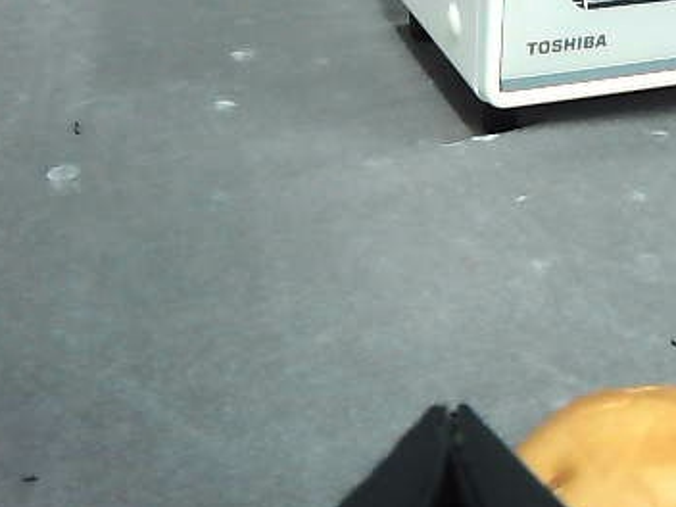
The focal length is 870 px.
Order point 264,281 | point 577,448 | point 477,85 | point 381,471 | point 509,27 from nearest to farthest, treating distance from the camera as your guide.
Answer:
point 381,471 → point 577,448 → point 264,281 → point 509,27 → point 477,85

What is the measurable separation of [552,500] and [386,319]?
0.771ft

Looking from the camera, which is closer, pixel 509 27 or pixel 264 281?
pixel 264 281

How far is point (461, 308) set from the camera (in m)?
0.333

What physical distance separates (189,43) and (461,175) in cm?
24.1

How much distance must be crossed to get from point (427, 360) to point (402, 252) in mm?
68

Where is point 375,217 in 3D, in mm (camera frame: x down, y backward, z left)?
(-16, -390, -17)

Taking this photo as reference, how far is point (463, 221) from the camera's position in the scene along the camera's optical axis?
383mm

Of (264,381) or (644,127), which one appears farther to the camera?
(644,127)

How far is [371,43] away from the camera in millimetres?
563

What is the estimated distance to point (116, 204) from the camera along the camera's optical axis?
412 millimetres

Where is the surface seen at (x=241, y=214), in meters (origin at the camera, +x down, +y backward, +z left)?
(-0.018, -0.399, 0.043)

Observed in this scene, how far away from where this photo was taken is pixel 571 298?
0.334m

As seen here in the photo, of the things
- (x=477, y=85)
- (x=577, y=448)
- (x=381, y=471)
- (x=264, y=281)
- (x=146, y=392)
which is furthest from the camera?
(x=477, y=85)

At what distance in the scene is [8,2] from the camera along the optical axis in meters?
0.654

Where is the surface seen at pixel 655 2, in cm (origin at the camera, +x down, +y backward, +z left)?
(-12.1, -40.7, -15.3)

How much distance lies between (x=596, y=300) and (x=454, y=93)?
0.656 feet

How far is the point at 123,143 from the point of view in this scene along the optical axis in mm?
462

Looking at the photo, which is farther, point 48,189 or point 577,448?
point 48,189

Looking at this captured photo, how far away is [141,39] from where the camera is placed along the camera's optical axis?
58.2 cm

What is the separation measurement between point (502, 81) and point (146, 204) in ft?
0.580

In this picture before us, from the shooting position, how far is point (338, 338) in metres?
0.323
